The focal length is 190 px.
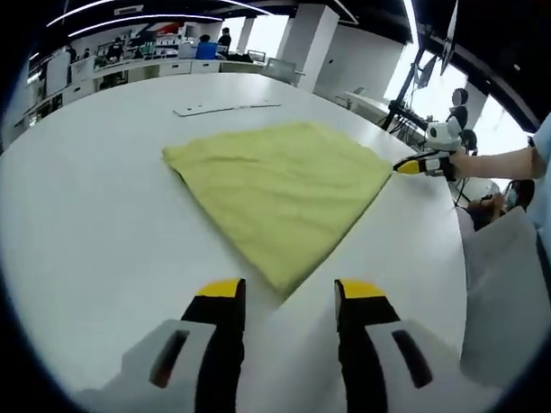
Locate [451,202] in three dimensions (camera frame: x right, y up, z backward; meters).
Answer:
(0.481, 0.005, -0.354)

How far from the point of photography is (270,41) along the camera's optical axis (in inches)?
155.76

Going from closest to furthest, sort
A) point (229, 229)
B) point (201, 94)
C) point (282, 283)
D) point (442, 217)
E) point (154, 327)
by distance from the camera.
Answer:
1. point (154, 327)
2. point (282, 283)
3. point (229, 229)
4. point (442, 217)
5. point (201, 94)

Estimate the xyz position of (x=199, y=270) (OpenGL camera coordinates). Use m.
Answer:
(-0.057, -0.048, -0.129)

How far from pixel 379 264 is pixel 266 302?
4.81 inches

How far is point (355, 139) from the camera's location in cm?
43.7

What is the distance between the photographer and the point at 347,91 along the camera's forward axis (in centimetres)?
410.1

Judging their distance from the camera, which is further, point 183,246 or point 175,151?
point 175,151

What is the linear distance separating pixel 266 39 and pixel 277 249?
6254 millimetres

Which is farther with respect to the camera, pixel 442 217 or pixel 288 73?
pixel 288 73

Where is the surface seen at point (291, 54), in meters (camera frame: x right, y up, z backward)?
(0.302, 3.526, -3.368)

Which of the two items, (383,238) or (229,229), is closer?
(229,229)

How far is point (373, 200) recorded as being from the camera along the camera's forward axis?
0.816 ft

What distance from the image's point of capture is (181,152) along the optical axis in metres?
0.215

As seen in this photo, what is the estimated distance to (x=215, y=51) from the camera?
1755 millimetres

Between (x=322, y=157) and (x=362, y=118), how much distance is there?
1.976 feet

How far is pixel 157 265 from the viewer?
120 mm

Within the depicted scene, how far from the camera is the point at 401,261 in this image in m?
0.178

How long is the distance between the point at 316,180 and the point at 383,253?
12.4cm

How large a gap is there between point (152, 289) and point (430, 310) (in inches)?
10.39

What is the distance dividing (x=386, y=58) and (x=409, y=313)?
541.2cm

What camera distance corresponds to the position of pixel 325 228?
0.606ft

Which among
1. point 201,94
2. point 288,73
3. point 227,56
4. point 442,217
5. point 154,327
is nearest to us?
point 154,327
